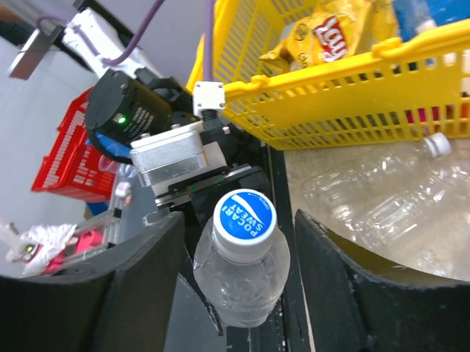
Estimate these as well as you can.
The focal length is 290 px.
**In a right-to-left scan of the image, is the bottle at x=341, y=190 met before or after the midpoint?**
Before.

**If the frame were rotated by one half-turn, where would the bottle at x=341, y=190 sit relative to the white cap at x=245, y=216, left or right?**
Left.

